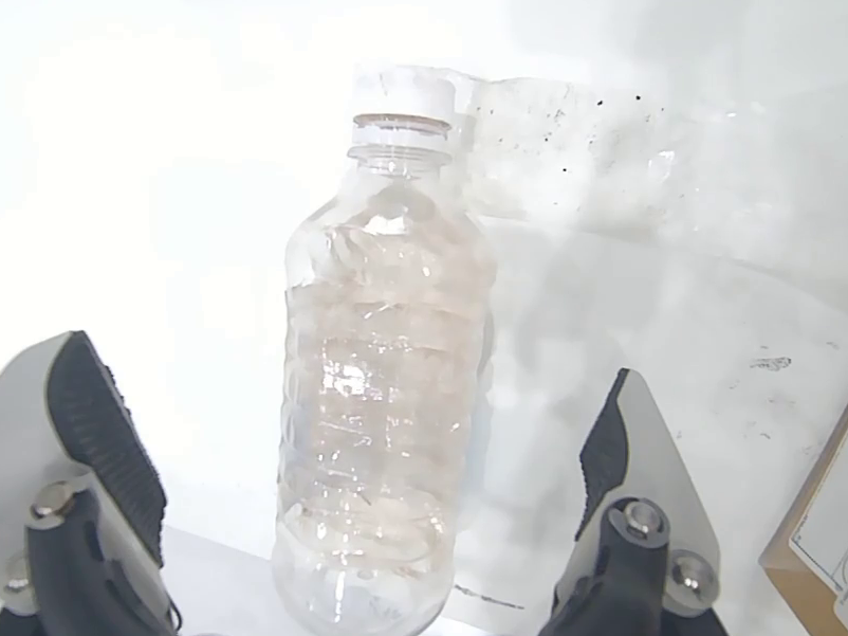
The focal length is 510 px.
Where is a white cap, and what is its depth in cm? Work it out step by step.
Pixel: (399, 90)
Edges: (355, 89), (453, 97)
Apparent size = √((453 - 355)² + (97 - 89)²) = 98 px
Actual size ≈ 2.8 cm
Distance from the camera = focal length · actual size / apparent size = 510 · 2.8 / 98 = 14.6 cm
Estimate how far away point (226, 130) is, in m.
0.194
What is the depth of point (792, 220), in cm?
16.0
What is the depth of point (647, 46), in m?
0.157
